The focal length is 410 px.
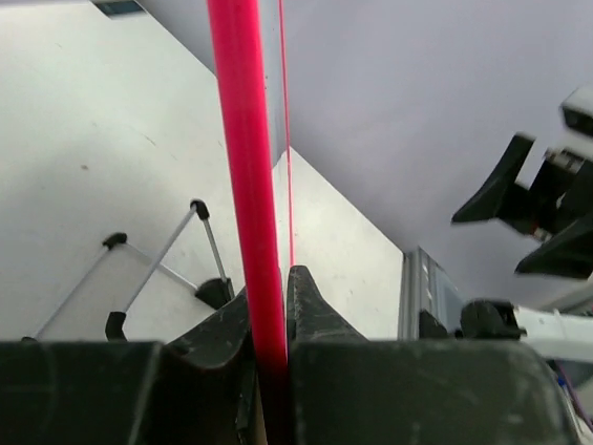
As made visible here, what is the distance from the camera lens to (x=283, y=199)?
0.669 meters

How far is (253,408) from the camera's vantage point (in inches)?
3.03

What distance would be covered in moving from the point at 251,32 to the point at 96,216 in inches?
15.69

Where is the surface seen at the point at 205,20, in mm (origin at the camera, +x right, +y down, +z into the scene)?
(-168, -372, 759)

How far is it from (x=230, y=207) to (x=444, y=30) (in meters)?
0.467

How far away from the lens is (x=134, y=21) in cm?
67.4

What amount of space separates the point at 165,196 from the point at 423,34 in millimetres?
511

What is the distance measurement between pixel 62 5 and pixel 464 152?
2.290 ft

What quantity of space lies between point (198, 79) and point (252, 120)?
69.4cm

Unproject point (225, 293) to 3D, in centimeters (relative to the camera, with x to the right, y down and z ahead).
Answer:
(-7.7, 7.6, 44.4)

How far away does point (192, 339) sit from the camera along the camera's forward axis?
80 millimetres

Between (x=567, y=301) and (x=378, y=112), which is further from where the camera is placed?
(x=567, y=301)

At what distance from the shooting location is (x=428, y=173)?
81.4cm

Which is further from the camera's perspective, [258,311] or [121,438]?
[258,311]

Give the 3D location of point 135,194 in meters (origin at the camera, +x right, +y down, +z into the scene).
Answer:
(-0.182, -0.031, 0.466)

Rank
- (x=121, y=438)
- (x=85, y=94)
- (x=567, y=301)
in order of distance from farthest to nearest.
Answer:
(x=567, y=301) > (x=85, y=94) > (x=121, y=438)

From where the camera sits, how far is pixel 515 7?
64.8 cm

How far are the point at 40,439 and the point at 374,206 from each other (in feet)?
2.838

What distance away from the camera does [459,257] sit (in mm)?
897

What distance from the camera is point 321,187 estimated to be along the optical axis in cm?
78.2

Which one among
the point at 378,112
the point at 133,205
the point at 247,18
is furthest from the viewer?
the point at 378,112

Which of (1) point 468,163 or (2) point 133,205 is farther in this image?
(1) point 468,163

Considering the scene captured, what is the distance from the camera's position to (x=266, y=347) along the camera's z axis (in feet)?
0.273
